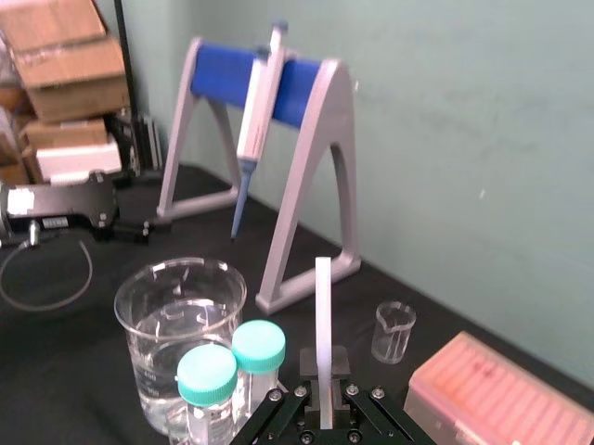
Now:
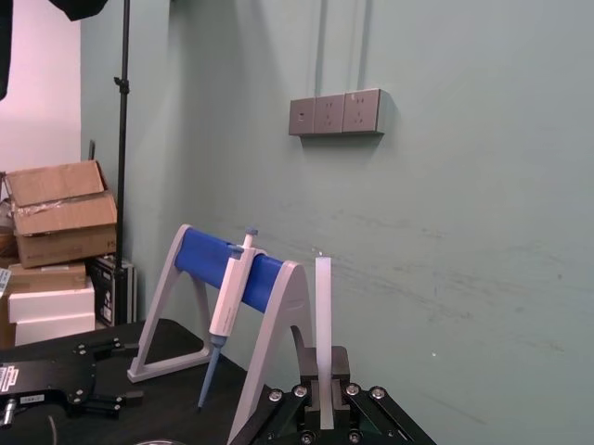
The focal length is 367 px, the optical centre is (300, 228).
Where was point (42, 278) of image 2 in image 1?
[63, 134]
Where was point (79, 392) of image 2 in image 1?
[102, 216]
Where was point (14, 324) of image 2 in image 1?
[48, 181]
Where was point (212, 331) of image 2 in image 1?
[239, 155]
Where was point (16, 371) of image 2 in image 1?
[31, 194]
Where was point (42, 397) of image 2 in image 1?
[65, 221]
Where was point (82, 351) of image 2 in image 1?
[99, 179]
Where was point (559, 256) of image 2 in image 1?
out of view
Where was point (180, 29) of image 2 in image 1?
out of view
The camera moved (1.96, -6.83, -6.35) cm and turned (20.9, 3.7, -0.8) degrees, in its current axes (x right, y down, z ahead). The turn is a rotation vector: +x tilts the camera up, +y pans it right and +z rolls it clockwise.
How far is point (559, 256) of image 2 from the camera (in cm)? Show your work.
In image 1: out of view, so can't triangulate
Estimated depth ≈ 56.8 cm
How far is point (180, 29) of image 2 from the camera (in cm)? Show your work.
In image 1: out of view, so can't triangulate
Estimated depth ≈ 137.1 cm
